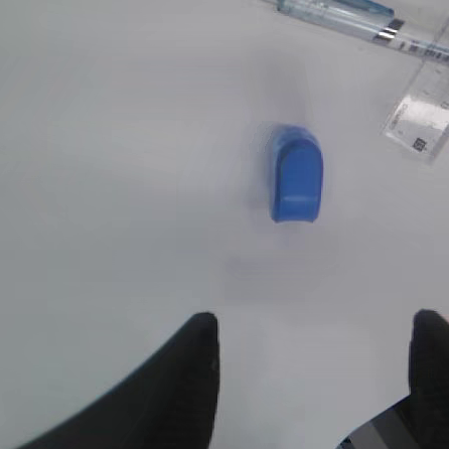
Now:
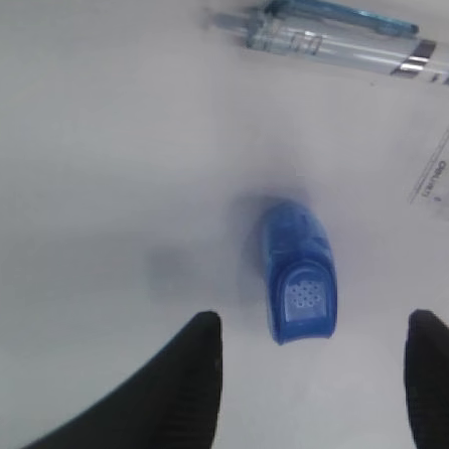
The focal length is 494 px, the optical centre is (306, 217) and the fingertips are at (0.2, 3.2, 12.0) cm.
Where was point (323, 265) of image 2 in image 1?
[315, 150]
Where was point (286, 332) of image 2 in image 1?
[282, 211]
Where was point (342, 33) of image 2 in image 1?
[342, 6]
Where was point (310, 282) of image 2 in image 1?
[304, 162]
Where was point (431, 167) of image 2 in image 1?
[396, 108]
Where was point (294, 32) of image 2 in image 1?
[309, 2]
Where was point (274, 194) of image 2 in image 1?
[284, 121]
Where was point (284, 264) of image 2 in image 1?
[287, 149]
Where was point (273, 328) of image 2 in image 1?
[273, 208]
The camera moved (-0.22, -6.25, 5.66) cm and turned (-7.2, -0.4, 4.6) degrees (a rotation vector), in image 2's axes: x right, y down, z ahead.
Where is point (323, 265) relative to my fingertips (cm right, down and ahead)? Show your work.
Match in image 1: (315, 150)
Lens distortion: small
Corrected for the turn = (315, 150) rotated by (7.2, 0.4, -4.6) degrees = (311, 85)
Shift in y = 85 − 265 = -180 px
Pixels from centre = 85 − 217 = -132 px
Depth = (focal length × move down − pixels from centre × move ahead) ÷ shift = (494 × (-6.25) − (-132) × 5.66) ÷ (-180) = (-3087.5 − (-747.12)) ÷ (-180) = -2340.38 ÷ (-180) = 13.0 cm
Right of the camera = (x − centre x) × depth ÷ focal length = (323 − 306) × 13.0 ÷ 494 = 0.4 cm
Down from the camera = (y − centre y) × depth ÷ focal length = (265 − 217) × 13.0 ÷ 494 = 1.3 cm
From the fingertips = (right, down, depth) − fingertips = (0.4, 1.3, 13.0) − (0.2, 3.2, 12.0) = (0.2, -1.9, 1.0) cm
Between the fingers? no
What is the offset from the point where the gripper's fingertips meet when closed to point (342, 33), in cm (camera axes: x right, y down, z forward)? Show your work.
Match in image 1: (342, 6)
Lens distortion: small
Corrected for the turn = (342, 6) rotated by (7.2, 0.4, -4.6) degrees = (327, -75)
Shift in y = -75 − 33 = -108 px
Pixels from centre = -75 − 217 = -292 px
Depth = (focal length × move down − pixels from centre × move ahead) ÷ shift = (494 × (-6.25) − (-292) × 5.66) ÷ (-108) = (-3087.5 − (-1652.72)) ÷ (-108) = -1434.78 ÷ (-108) = 13.3 cm
Right of the camera = (x − centre x) × depth ÷ focal length = (342 − 306) × 13.3 ÷ 494 = 1.0 cm
Down from the camera = (y − centre y) × depth ÷ focal length = (33 − 217) × 13.3 ÷ 494 = -5.0 cm
From the fingertips = (right, down, depth) − fingertips = (1.0, -5.0, 13.3) − (0.2, 3.2, 12.0) = (0.8, -8.2, 1.3) cm
Between the fingers? no
